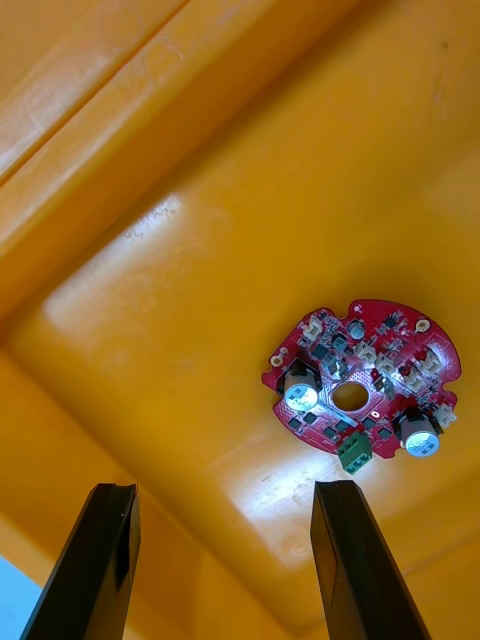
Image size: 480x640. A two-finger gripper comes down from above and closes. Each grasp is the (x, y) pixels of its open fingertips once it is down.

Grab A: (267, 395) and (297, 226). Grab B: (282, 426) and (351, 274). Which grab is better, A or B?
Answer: B

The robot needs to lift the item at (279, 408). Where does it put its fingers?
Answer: [[344, 282], [460, 401]]

